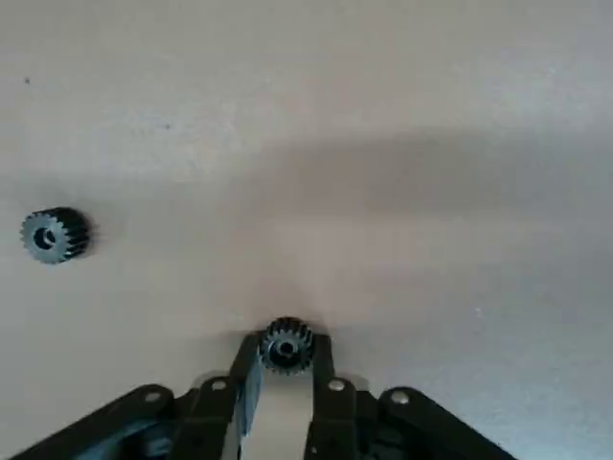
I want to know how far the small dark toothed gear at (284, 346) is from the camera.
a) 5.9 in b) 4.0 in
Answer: a)
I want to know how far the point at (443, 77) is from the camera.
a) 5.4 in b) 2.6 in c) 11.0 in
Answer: a)
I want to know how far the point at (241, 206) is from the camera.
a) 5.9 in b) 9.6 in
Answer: a)
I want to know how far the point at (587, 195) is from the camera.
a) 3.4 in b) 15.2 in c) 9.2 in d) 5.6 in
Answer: d)
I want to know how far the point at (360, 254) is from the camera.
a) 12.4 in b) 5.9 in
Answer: b)
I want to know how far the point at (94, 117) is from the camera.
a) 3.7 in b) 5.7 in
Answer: b)
